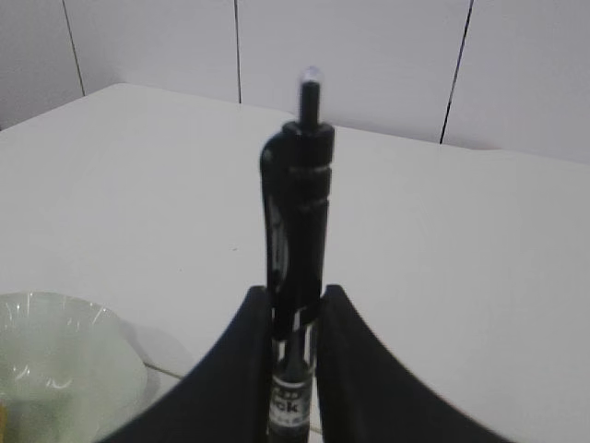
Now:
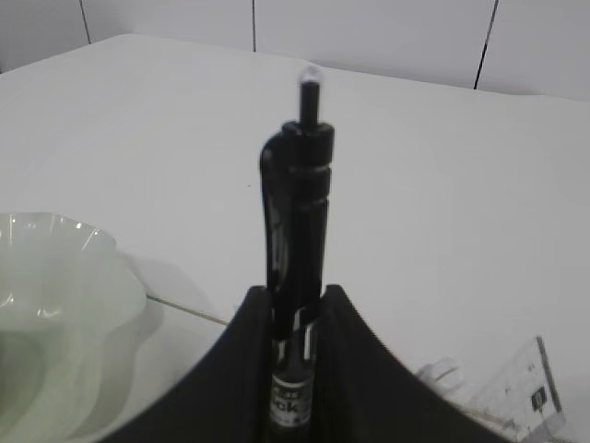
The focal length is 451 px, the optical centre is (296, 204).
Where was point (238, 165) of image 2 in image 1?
[225, 227]
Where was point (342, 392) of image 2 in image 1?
on the gripper
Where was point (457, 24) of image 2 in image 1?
[424, 86]
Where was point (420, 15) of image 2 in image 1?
[390, 77]
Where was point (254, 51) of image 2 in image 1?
[239, 102]
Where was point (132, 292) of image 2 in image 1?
[135, 369]
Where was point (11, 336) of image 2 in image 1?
[28, 405]
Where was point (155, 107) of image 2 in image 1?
[147, 165]
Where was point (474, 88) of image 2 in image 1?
[440, 142]
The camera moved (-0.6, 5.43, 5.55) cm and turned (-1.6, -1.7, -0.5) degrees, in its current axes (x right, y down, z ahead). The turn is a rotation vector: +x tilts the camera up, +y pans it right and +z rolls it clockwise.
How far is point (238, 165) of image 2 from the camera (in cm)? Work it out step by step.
Match in image 1: (225, 227)
Lens distortion: small
Corrected for the turn = (225, 227) rotated by (1.6, 1.7, 0.5) degrees = (239, 214)
Shift in y = 214 − 165 = 49 px
Pixels from centre = 214 − 204 = 10 px
Depth = (focal length × move down − pixels from centre × move ahead) ÷ shift = (451 × 5.43 − 10 × 5.55) ÷ 49 = (2448.93 − 55.5) ÷ 49 = 2393.43 ÷ 49 = 48.8 cm
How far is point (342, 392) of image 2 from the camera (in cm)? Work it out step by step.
Match in image 1: it moves with the camera, so can't triangulate
Depth ≈ 7.7 cm
